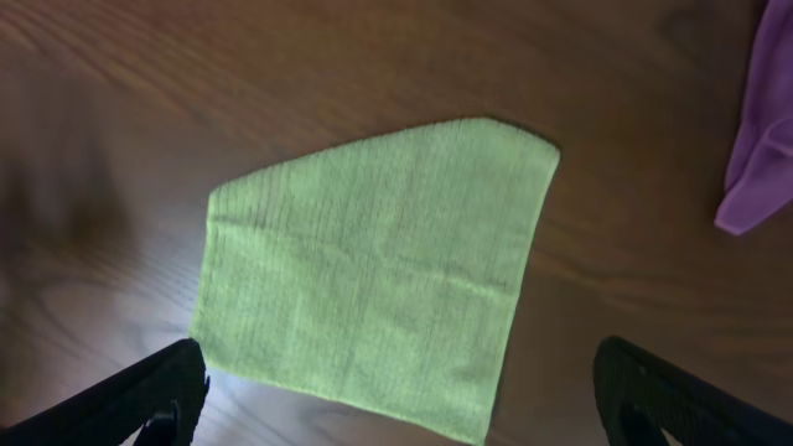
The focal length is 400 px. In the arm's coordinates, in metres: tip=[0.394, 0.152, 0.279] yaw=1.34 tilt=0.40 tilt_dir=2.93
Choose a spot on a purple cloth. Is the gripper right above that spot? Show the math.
Purple cloth: at (758, 185)
Spot straight below the gripper: (396, 249)
Error right in the picture ≈ 0.329 m
Error up in the picture ≈ 0.063 m
Picture right, in the arm's axes = (cos(yaw), sin(yaw)) = (cos(1.34), sin(1.34)) = (0.229, 0.973)
Picture up, in the arm's axes = (-sin(yaw), cos(yaw)) = (-0.973, 0.229)
Move = error right × picture right + error up × picture up = 0.329 × (0.229, 0.973) + 0.063 × (-0.973, 0.229) = (0.014, 0.335) m
Goal = tip + move = (0.394, 0.152) + (0.014, 0.335) = (0.408, 0.487) m
Distance to move = √(0.014² + 0.335²) = 0.335 m
Lined up (within 0.02 m)? 0.335 ≥ 0.02, so no
